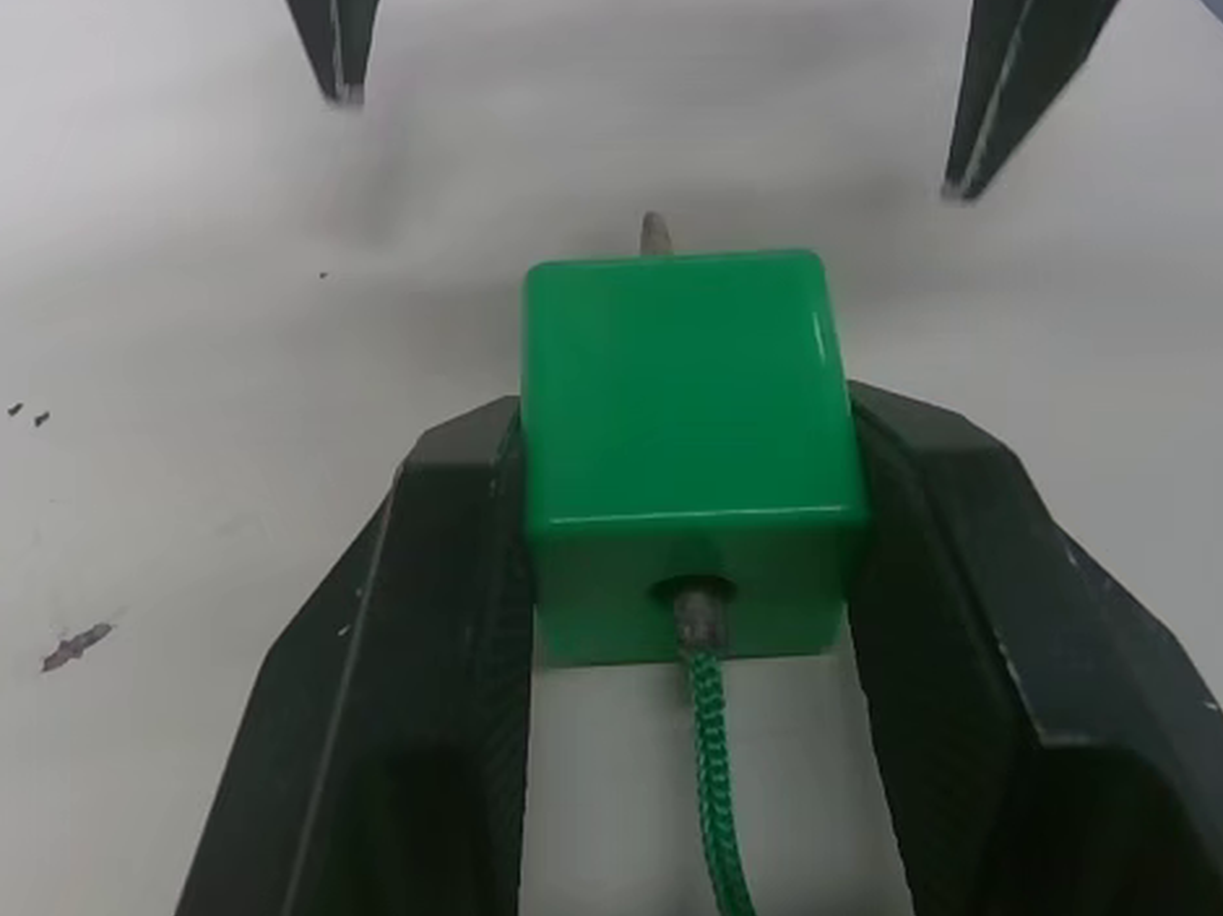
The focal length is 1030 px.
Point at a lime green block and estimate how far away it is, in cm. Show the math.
Pixel: (685, 404)
Opposite edges: (526, 465), (853, 449)
Size in pixels = √((853 - 526)² + (465 - 449)²) = 327 px
Actual size ≈ 2.6 cm
Distance from the camera = focal length · actual size / size in pixels = 1030 · 2.6 / 327 = 8.2 cm
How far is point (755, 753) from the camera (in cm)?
9.5
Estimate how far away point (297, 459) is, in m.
0.12
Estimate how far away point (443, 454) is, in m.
0.08
